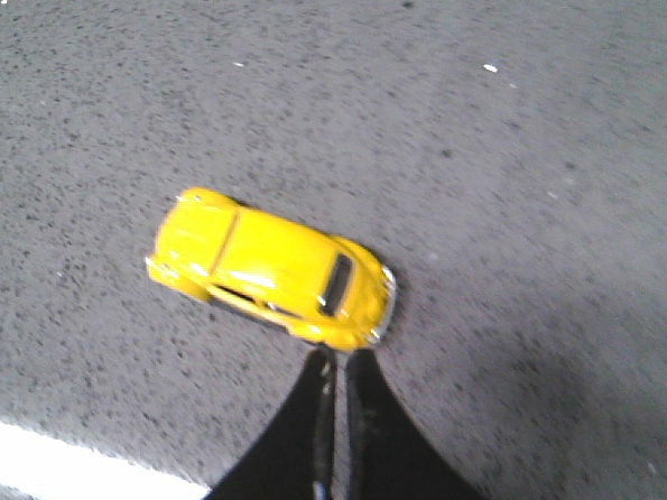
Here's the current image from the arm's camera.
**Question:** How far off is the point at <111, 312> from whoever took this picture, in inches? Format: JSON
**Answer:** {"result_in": 10}

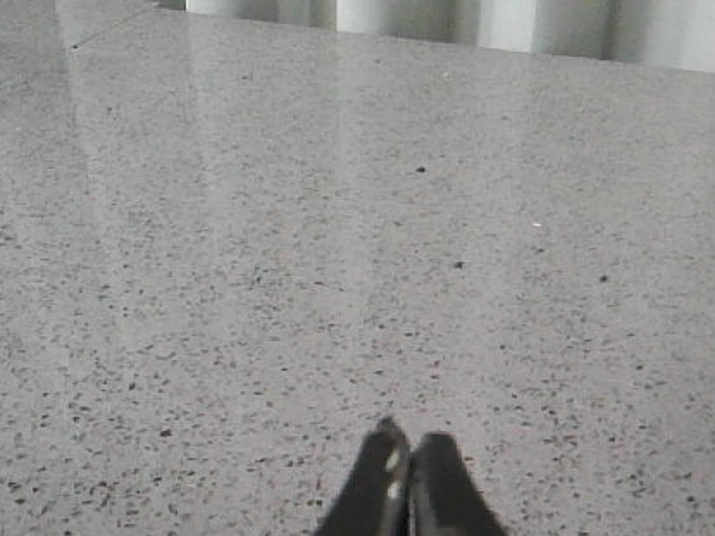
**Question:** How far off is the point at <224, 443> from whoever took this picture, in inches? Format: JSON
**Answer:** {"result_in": 10}

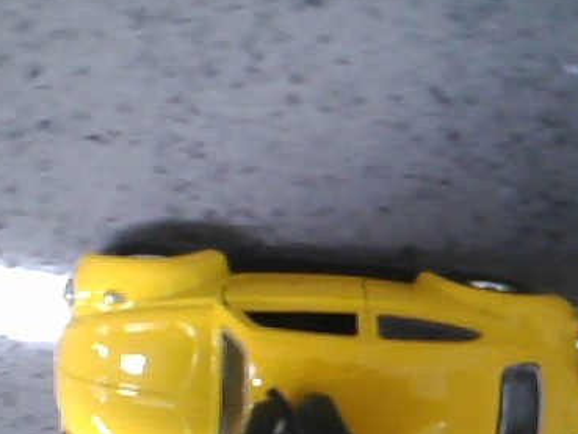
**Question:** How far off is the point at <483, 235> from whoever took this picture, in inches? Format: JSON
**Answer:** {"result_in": 6}

